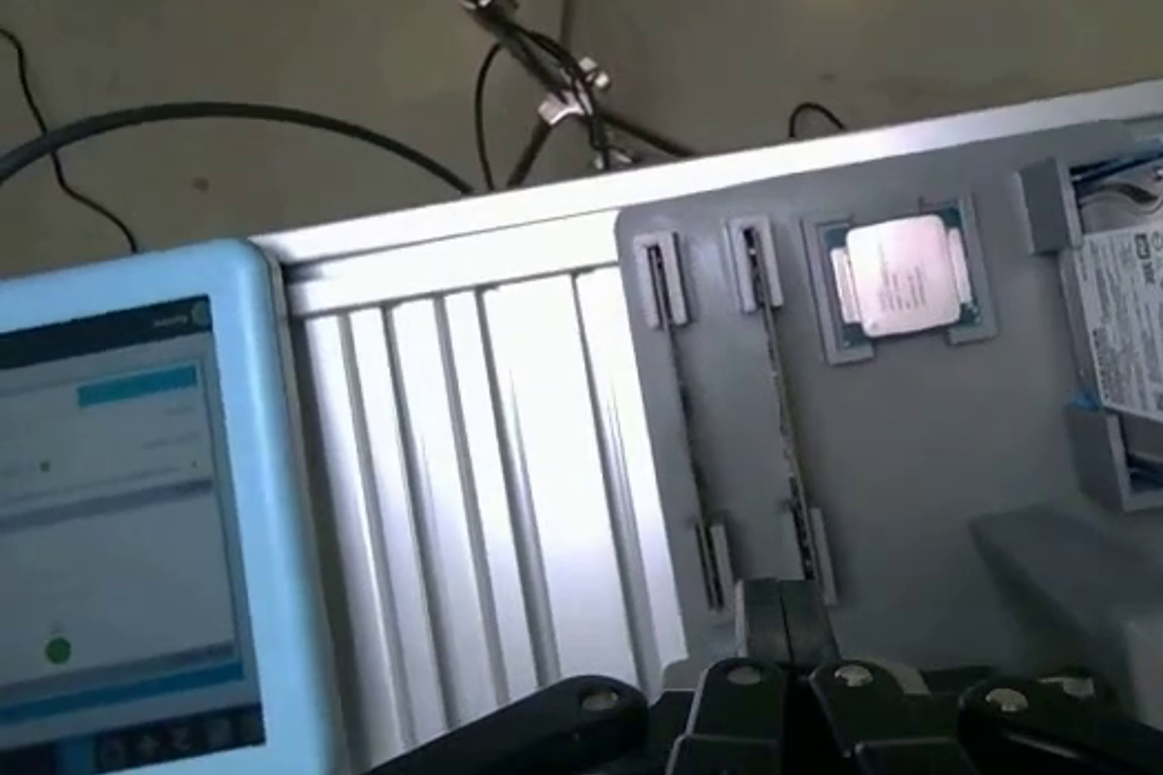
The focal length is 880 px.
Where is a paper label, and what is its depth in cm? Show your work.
Location: (1148, 331)
Edge pixels: (1122, 229), (1161, 422)
Size in pixels = √((1161 - 1122)² + (422 - 229)²) = 197 px
Real size ≈ 6.2 cm
Distance from the camera = focal length · real size / size in pixels = 880 · 6.2 / 197 = 27.7 cm
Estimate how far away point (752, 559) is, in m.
0.34
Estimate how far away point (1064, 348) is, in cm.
33.6
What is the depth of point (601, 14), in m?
1.21
